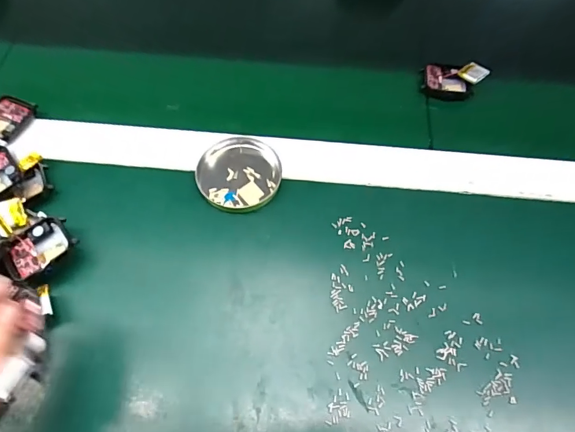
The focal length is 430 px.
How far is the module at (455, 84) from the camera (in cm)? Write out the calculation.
Edge pixels: (422, 76), (490, 73)
Physical span ≈ 6.4 cm
Apparent span = √((490 - 422)² + (76 - 73)²) = 68 px
Distance = focal length × physical span / apparent span = 430 × 6.4 / 68 = 40.5 cm
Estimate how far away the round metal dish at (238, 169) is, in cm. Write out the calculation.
Edge pixels: (194, 174), (282, 174)
Physical span ≈ 7.0 cm
Apparent span = 282 - 194 = 88 px
Distance = focal length × physical span / apparent span = 430 × 7.0 / 88 = 34.2 cm
